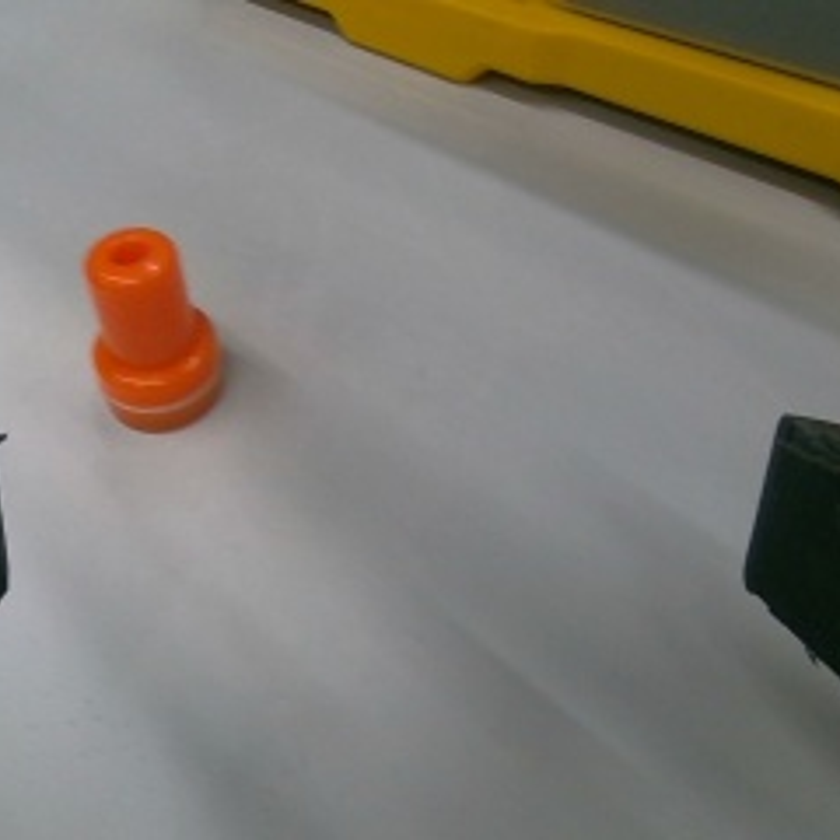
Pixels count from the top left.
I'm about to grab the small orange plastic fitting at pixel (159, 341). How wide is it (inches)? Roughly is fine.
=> 1
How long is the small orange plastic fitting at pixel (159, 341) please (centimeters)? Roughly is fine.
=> 4
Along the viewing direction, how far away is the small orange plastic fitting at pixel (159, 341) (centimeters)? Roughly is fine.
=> 15
